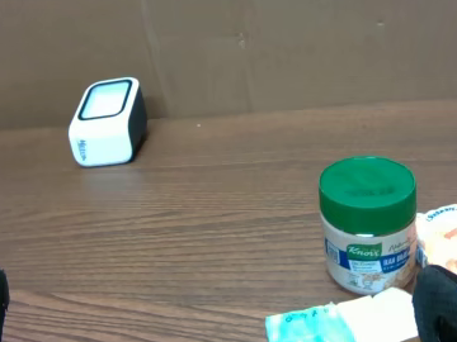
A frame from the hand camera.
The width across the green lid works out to 61 mm.
